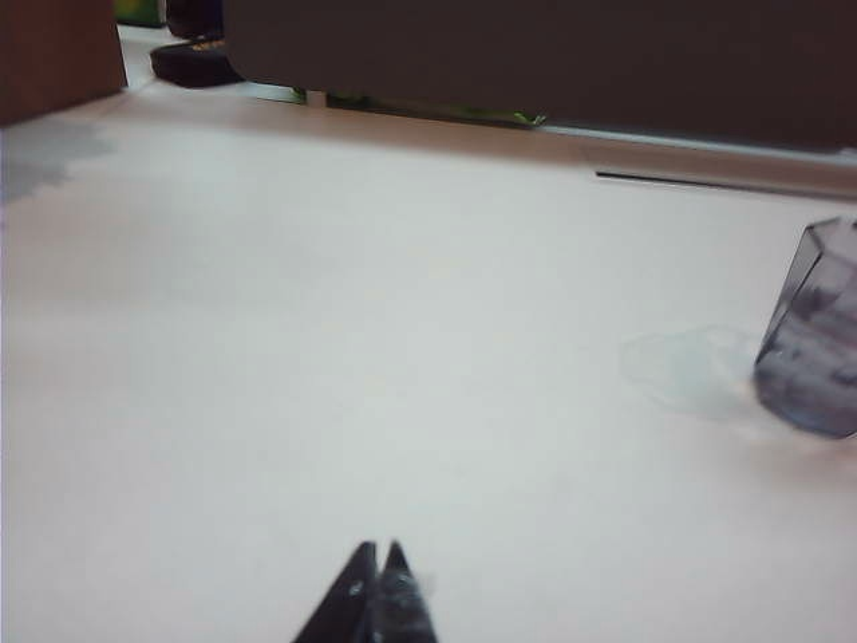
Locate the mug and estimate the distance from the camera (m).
816,334, 0.318 meters
